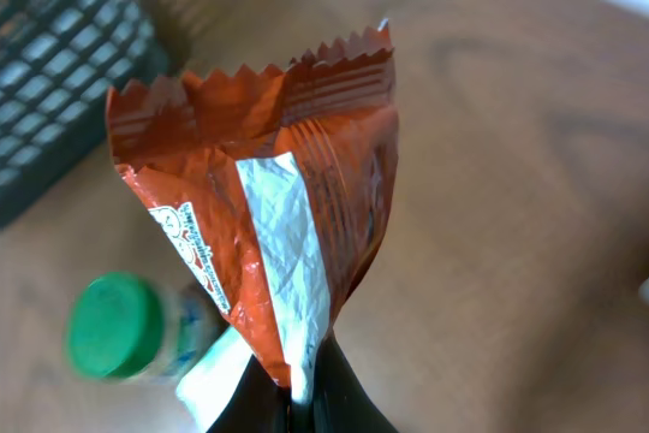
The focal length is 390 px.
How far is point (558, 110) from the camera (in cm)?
25.9
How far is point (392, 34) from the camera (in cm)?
34.2
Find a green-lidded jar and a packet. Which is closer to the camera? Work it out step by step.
Green-lidded jar: at (141, 334), depth ~ 22.9 cm
Packet: at (234, 176), depth ~ 8.0 cm
Depths: 8.0 < 22.9
Answer: packet
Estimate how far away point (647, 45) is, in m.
0.25
